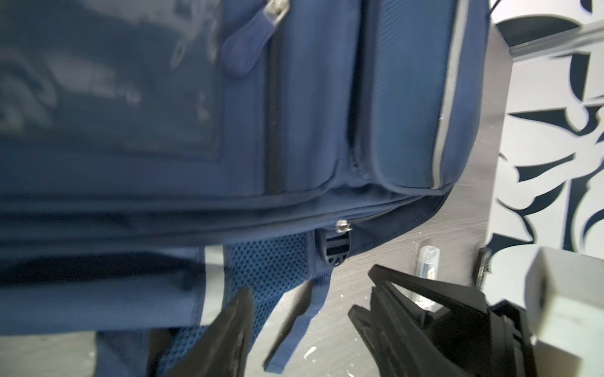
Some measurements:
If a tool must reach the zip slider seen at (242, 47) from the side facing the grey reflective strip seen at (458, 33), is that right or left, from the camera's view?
Right

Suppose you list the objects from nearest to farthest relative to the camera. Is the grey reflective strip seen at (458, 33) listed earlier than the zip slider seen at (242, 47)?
No

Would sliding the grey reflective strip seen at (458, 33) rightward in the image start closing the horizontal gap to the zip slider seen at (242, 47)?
No

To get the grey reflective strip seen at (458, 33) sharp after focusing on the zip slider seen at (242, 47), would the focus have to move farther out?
Yes

